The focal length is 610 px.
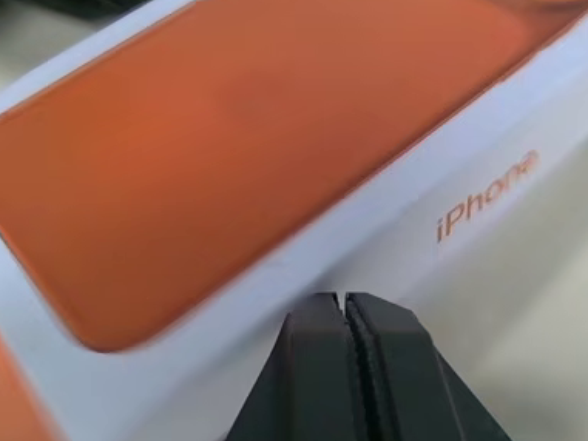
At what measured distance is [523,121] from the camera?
0.361 ft

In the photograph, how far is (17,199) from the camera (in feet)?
0.37

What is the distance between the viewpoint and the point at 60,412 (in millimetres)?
86

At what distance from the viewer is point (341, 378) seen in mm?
68

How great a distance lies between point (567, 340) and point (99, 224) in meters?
0.10

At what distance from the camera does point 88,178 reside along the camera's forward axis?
0.11 metres

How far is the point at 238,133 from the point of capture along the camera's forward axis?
0.376 ft

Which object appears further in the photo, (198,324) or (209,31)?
(209,31)

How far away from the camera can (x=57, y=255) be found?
103 mm

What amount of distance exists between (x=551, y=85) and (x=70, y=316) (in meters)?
0.09

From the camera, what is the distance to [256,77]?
0.12 meters

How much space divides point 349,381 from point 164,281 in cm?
4.1

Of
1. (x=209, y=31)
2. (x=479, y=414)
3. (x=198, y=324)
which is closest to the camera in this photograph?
(x=479, y=414)

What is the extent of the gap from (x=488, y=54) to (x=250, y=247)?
0.201 ft

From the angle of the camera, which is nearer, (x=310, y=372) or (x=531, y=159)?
(x=310, y=372)

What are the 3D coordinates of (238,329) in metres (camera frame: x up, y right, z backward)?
(-0.016, -0.008, -0.091)

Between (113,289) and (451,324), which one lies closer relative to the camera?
(113,289)

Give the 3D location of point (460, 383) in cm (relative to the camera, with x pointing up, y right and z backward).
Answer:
(-1.9, 1.9, -6.9)

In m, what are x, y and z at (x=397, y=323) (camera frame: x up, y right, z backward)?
(-0.013, 0.013, -0.077)

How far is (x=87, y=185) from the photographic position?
112 mm

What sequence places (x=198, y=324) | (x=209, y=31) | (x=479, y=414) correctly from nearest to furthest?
(x=479, y=414), (x=198, y=324), (x=209, y=31)
